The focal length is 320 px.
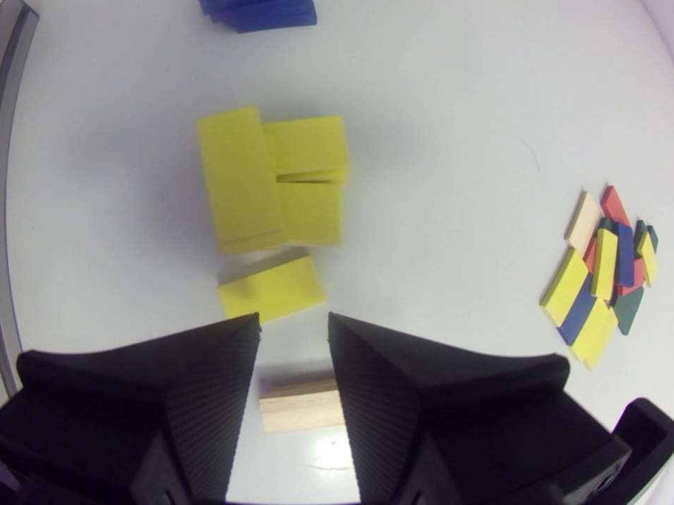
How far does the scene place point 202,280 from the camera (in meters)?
0.131

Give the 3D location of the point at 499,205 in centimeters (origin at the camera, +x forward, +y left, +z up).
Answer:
(15.0, -8.5, 2.3)

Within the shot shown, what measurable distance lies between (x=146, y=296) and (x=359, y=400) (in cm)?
10.3

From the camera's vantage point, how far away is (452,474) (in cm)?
3.9

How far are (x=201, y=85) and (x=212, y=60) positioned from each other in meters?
0.016

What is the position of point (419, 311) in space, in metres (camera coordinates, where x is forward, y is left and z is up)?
(0.144, -0.038, -0.027)

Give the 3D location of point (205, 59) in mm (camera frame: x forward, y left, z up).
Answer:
(131, 64, 98)

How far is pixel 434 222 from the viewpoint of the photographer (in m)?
0.145

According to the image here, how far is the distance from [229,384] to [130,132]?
12.6 centimetres

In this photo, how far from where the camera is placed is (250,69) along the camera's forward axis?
13.4cm

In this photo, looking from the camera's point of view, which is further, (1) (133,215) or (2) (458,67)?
(2) (458,67)

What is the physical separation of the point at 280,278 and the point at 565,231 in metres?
0.166

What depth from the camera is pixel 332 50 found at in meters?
0.139

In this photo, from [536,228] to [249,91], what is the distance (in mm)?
166

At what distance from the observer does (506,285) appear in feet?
0.495

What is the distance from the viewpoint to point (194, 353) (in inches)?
2.82

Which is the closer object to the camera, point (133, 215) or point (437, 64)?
point (133, 215)

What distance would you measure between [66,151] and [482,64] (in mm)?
241

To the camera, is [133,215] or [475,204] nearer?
[133,215]

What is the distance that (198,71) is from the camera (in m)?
0.130

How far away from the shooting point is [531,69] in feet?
0.515
